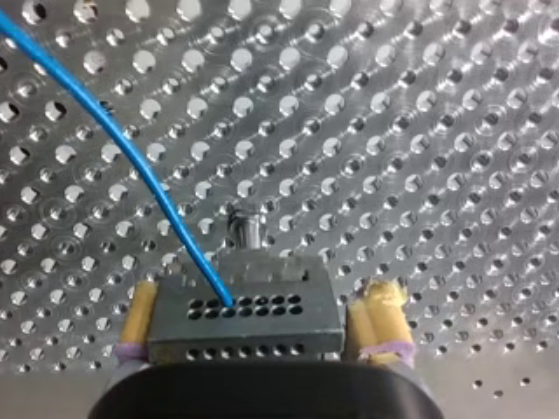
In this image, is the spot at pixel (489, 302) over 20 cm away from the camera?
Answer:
yep
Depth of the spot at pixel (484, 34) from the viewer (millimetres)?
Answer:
220 mm
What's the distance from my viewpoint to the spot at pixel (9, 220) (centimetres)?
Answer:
24.7 cm
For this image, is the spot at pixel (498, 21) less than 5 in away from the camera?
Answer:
nope
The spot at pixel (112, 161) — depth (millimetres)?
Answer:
236 mm
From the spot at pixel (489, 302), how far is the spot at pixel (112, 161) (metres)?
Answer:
0.211 m
